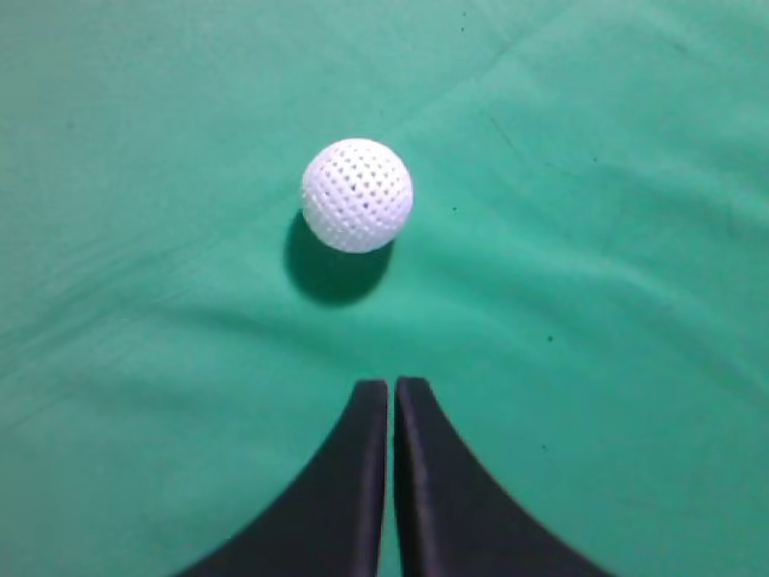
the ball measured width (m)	0.039
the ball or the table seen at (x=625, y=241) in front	ball
